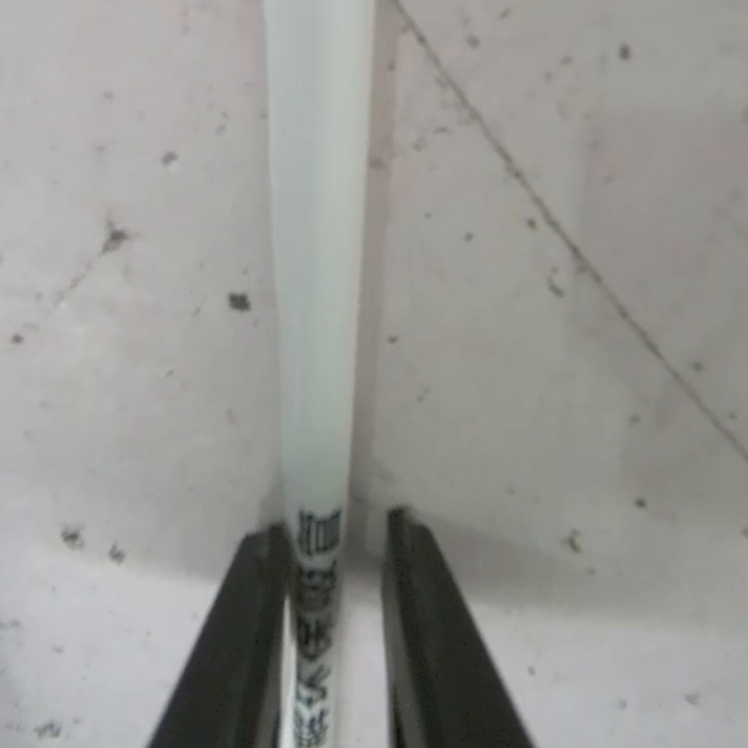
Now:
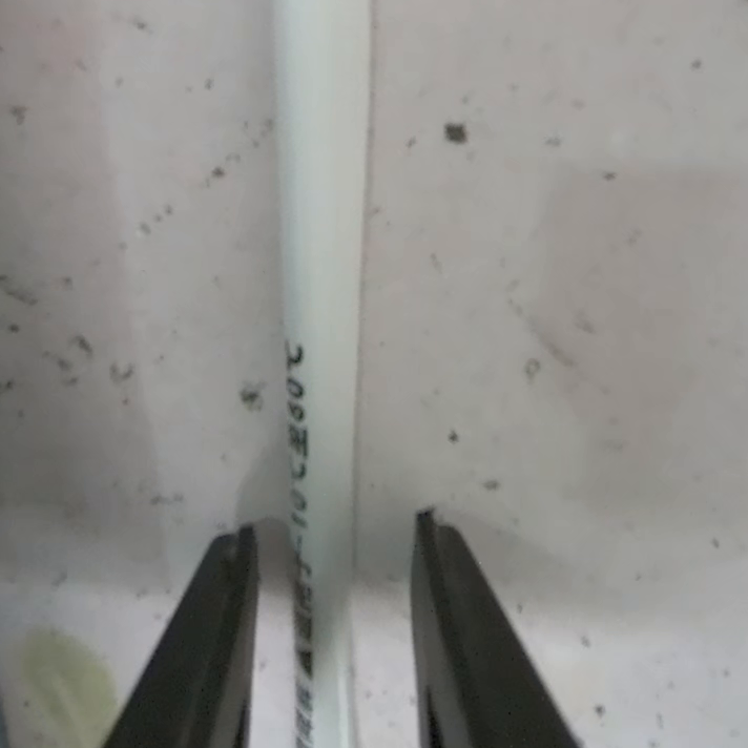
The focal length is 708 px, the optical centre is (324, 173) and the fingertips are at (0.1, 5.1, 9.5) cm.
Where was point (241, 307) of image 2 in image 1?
[52, 458]
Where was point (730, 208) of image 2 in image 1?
[516, 367]
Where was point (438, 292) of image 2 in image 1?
[238, 445]
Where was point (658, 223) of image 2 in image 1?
[445, 382]
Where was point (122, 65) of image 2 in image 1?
out of view
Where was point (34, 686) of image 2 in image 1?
out of view
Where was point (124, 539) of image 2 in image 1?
out of view
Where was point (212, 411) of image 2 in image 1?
[38, 548]
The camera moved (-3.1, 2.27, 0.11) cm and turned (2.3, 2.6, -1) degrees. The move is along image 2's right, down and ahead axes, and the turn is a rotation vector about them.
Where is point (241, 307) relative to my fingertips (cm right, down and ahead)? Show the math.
Match in image 1: (52, 458)
Lens distortion: small
Corrected for the turn = (52, 458) rotated by (-2.3, -2.6, 1) degrees = (4, 492)
Shift in x = 4 - 241 = -237 px
Pixels from centre = 4 - 324 = -320 px
Depth = (focal length * move right - pixels from centre * move ahead) / shift = (708 * (-3.1) - (-320) * 0.11) / (-237) = (-2194.8 - (-35.2)) / (-237) = -2159.6 / (-237) = 9.1 cm
Right of the camera = (x - centre x) * depth / focal length = (241 - 324) * 9.1 / 708 = -1.1 cm
Down from the camera = (y - centre y) * depth / focal length = (307 - 173) * 9.1 / 708 = 1.7 cm
Offset = (right, down, depth) - fingertips = (-1.1, 1.7, 9.1) - (0.1, 5.1, 9.5) = (-1.2, -3.4, -0.4) cm
Is that point where the fingertips would close? no
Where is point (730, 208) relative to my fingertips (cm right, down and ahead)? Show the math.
Match in image 1: (516, 367)
Lens distortion: small
Corrected for the turn = (516, 367) rotated by (-2.3, -2.6, 1) degrees = (480, 399)
Shift in x = 480 - 730 = -250 px
Pixels from centre = 480 - 324 = 156 px
Depth = (focal length * move right - pixels from centre * move ahead) / shift = (708 * (-3.1) - 156 * 0.11) / (-250) = (-2194.8 - 17.16) / (-250) = -2211.96 / (-250) = 8.8 cm
Right of the camera = (x - centre x) * depth / focal length = (730 - 324) * 8.8 / 708 = 5.0 cm
Down from the camera = (y - centre y) * depth / focal length = (208 - 173) * 8.8 / 708 = 0.4 cm
Offset = (right, down, depth) - fingertips = (5.0, 0.4, 8.8) - (0.1, 5.1, 9.5) = (4.9, -4.7, -0.7) cm
Is that point where the fingertips would close? no
